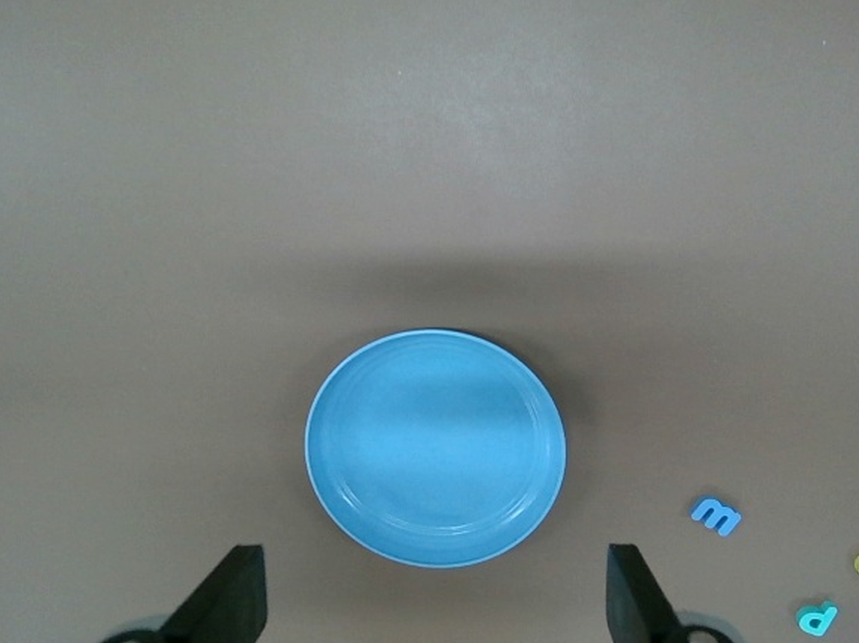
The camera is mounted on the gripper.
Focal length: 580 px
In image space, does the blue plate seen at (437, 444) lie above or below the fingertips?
above

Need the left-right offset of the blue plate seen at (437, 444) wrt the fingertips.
0.019 m left

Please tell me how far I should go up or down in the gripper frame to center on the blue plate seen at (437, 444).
0.047 m down

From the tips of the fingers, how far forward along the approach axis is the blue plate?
0.289 m

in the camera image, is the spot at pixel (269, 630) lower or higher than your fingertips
lower

